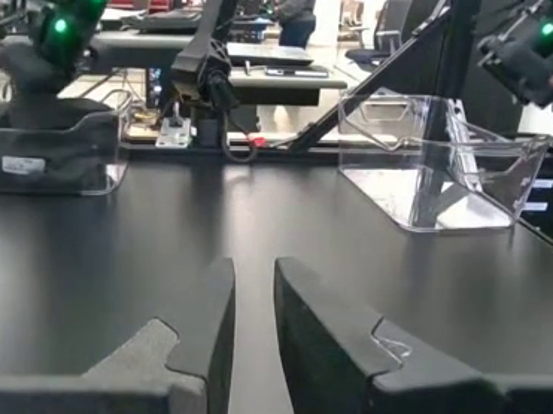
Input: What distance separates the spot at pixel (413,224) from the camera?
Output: Maybe 23.1 inches.
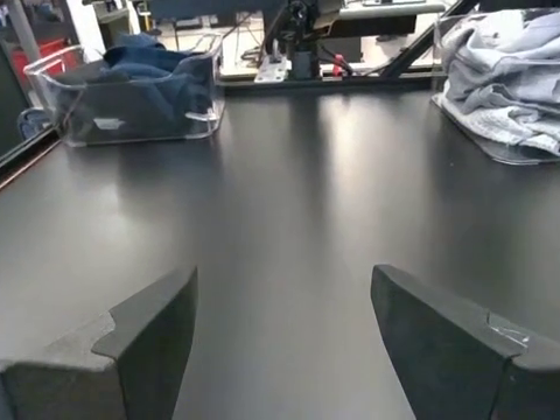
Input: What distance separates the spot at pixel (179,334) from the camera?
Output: Maybe 3.4 inches.
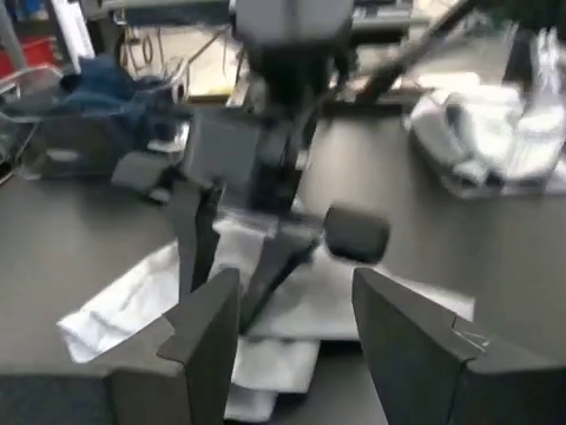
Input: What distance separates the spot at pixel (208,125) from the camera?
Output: Maybe 8.3 inches.
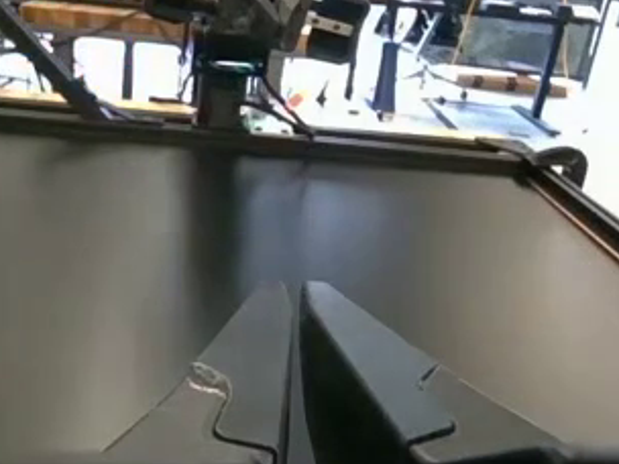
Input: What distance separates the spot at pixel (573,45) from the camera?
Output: Maybe 144.5 inches.
